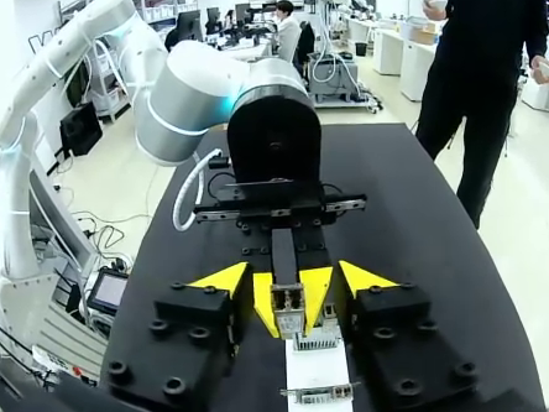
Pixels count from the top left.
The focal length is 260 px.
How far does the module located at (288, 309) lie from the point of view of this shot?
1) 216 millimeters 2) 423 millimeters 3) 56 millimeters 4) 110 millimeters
4
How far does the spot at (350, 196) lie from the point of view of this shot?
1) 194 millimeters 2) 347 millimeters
1
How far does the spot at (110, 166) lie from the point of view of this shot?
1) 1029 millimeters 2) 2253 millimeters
2
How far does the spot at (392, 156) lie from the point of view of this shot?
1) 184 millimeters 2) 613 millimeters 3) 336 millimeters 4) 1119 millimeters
2
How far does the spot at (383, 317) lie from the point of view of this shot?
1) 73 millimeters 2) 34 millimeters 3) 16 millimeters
1
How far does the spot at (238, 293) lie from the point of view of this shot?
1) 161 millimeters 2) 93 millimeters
2
